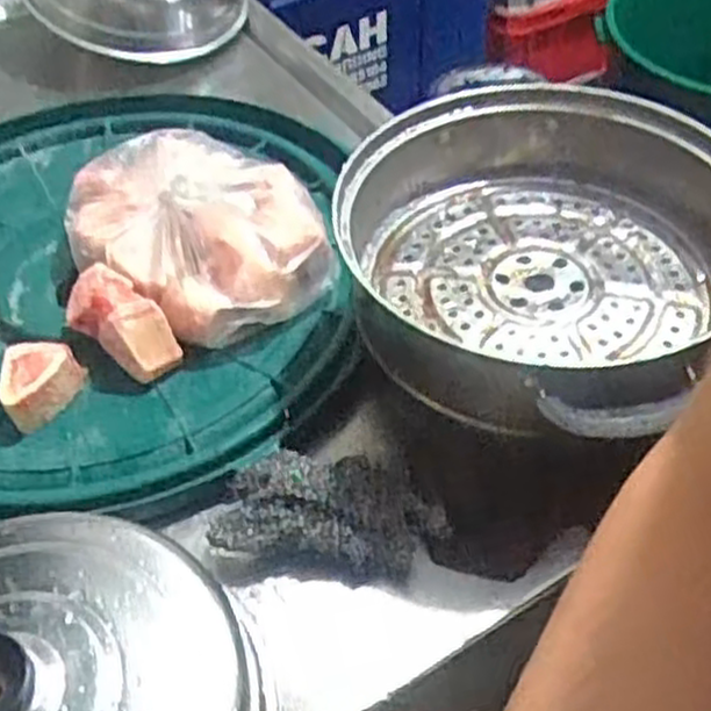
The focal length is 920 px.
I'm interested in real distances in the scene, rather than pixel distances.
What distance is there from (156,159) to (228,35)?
319 mm

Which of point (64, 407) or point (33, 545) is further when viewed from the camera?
point (64, 407)

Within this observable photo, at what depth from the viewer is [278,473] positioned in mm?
527

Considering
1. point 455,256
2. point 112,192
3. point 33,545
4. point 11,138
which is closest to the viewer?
point 33,545

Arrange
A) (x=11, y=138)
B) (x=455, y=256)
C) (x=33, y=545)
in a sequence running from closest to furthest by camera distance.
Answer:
(x=33, y=545)
(x=455, y=256)
(x=11, y=138)

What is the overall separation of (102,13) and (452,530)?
0.71 metres

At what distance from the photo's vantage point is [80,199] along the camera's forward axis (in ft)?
2.24

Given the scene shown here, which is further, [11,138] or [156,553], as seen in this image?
[11,138]

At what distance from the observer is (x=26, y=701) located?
418mm

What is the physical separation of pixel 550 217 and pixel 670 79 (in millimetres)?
1190

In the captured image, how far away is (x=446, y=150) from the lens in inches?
24.61

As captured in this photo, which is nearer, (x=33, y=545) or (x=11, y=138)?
(x=33, y=545)

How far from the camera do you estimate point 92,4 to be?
968 mm

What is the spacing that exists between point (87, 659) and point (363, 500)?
0.554ft

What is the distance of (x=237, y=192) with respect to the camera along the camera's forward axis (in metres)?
0.67

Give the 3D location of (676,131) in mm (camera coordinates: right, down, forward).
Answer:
(198, -138, 566)

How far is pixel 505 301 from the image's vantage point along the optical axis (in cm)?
56.3

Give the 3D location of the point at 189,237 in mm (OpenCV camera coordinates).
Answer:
(-115, -82, 642)

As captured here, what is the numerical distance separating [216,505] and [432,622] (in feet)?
0.47

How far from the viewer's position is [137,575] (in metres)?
0.47

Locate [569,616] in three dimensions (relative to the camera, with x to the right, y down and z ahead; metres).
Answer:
(0.083, 0.101, 0.351)

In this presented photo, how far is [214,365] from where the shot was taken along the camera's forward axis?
24.62 inches

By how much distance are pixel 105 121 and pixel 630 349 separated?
1.735 ft
